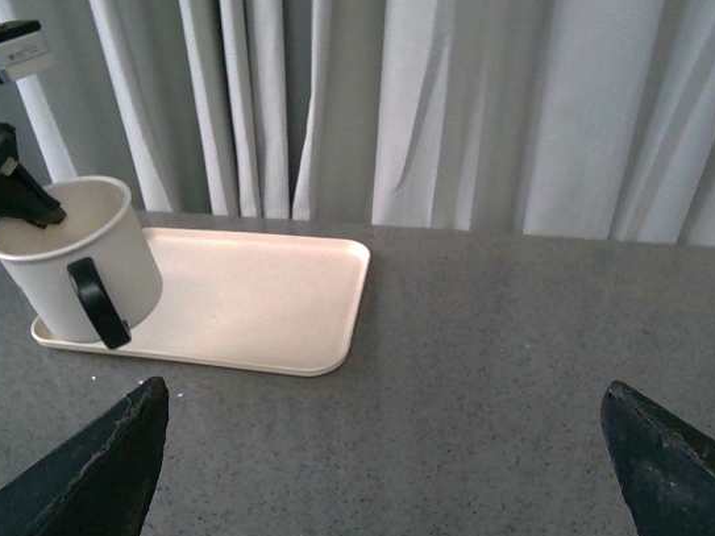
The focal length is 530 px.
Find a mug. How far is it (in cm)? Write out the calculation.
Pixel: (86, 271)
Opposite edges: (29, 300), (141, 229)
Apparent size = sqrt((141 - 29)**2 + (300 - 229)**2) = 133 px
Real size ~ 9.1 cm
Depth = focal length * real size / apparent size = 530 * 9.1 / 133 = 36.3 cm
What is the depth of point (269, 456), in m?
0.381
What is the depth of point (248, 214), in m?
0.721
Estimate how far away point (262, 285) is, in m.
0.573
